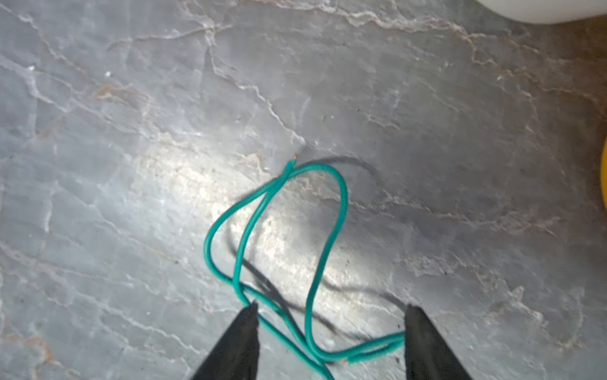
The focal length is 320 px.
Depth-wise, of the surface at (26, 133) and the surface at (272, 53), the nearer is the surface at (272, 53).
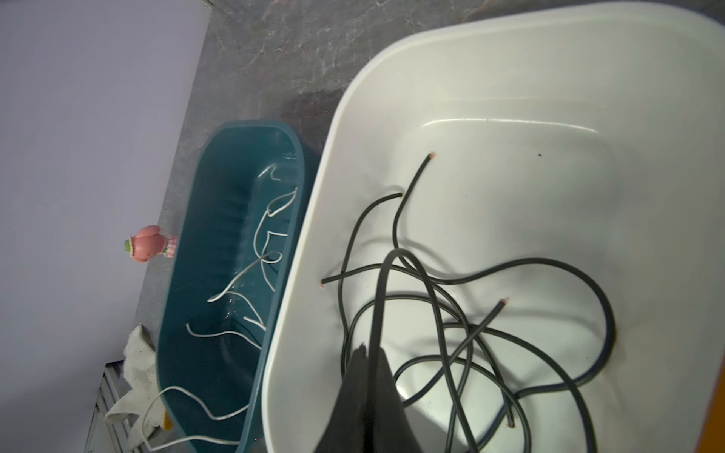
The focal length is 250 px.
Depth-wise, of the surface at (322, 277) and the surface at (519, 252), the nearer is the surface at (519, 252).
